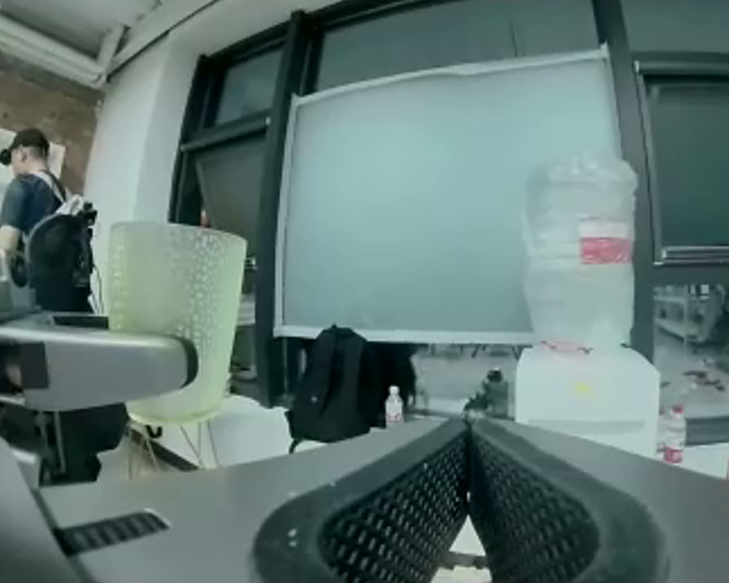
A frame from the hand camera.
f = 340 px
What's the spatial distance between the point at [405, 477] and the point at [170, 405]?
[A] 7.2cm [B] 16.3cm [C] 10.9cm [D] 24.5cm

B

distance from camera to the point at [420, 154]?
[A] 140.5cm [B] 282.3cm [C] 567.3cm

A

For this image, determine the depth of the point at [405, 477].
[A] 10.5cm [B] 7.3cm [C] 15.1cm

B

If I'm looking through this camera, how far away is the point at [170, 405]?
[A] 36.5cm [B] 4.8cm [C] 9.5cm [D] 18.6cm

D

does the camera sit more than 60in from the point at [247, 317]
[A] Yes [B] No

A

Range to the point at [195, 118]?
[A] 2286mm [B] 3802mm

A

